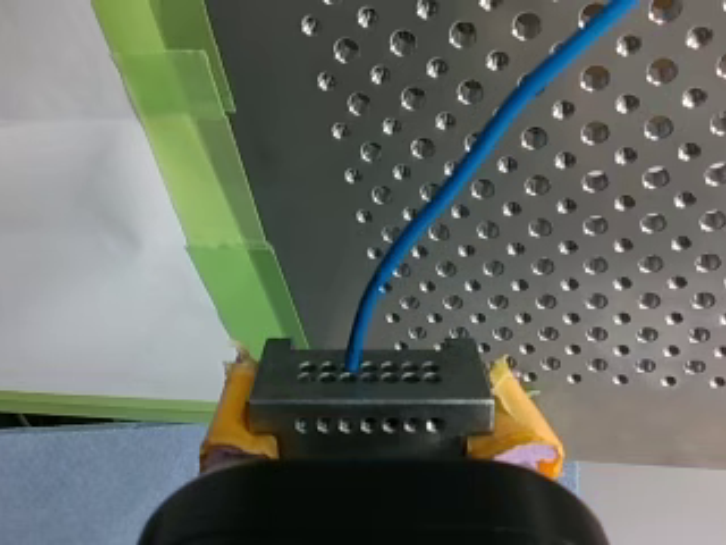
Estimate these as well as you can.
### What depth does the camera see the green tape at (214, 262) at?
Around 33.1 cm.

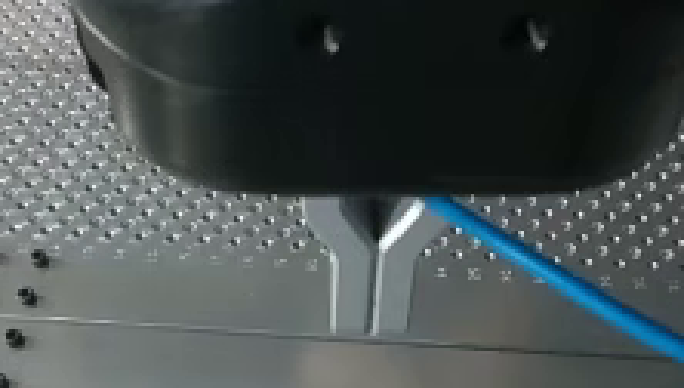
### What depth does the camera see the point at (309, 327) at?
Around 54.2 cm.

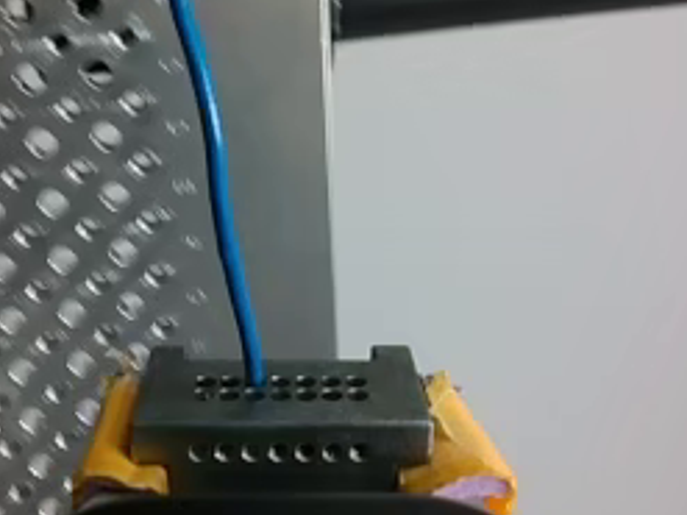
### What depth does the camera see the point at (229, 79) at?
Around 26.4 cm.

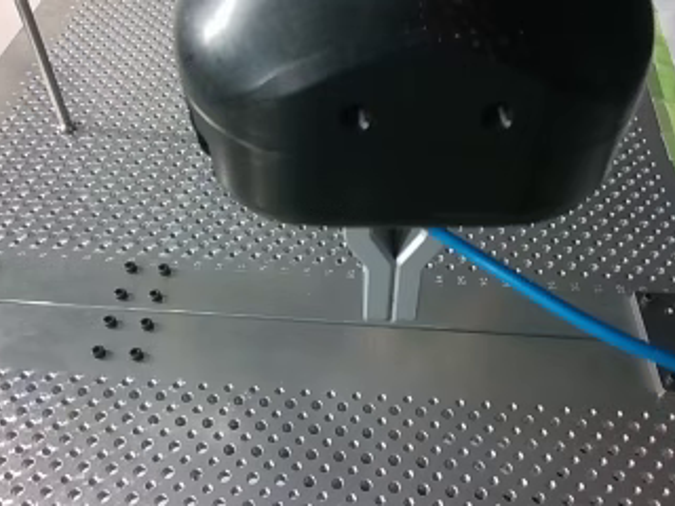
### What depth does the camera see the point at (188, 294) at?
Around 55.9 cm.

